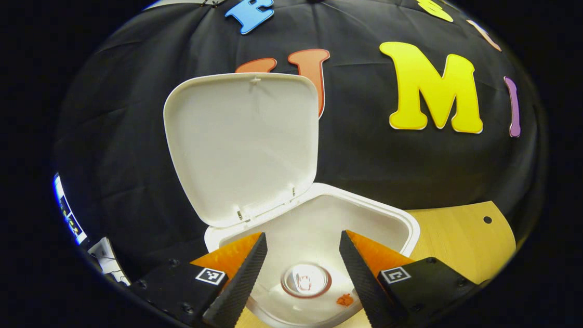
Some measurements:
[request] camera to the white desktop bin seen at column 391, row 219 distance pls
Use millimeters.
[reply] 163 millimeters.
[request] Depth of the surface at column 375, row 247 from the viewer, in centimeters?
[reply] 9.8 centimeters.
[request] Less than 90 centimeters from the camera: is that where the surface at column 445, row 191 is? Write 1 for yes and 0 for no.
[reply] 1
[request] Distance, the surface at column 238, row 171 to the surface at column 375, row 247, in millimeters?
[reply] 153 millimeters.
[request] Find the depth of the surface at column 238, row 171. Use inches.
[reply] 6.8 inches.
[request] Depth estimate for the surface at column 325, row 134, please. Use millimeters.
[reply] 442 millimeters.
